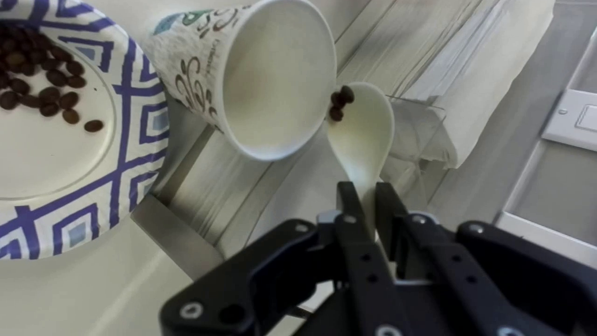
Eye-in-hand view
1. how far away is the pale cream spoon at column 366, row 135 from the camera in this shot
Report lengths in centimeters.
The camera is 19.1 centimeters from the pale cream spoon at column 366, row 135.
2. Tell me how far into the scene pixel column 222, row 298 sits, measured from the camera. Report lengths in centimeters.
Its depth is about 8.7 centimeters.
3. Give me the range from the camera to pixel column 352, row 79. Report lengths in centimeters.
I'd say 36.9 centimeters.
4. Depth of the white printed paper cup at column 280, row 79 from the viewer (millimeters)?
234 millimeters, roughly.
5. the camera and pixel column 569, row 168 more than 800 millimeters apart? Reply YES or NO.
NO
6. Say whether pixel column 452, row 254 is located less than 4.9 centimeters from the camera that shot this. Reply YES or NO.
NO
